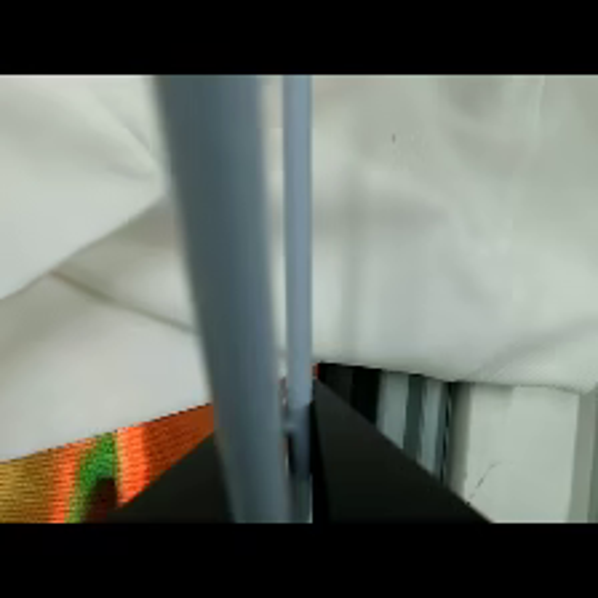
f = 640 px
### Where along the depth axis is the spot at pixel (x=361, y=198), counting from the camera?
The depth is 26.3 centimeters.

### Work out how far the spot at pixel (x=489, y=495) is from the camera's viewpoint.
It's roughly 30.3 centimeters from the lens.

### what depth is the spot at pixel (x=591, y=377) at
Around 28.1 centimeters.

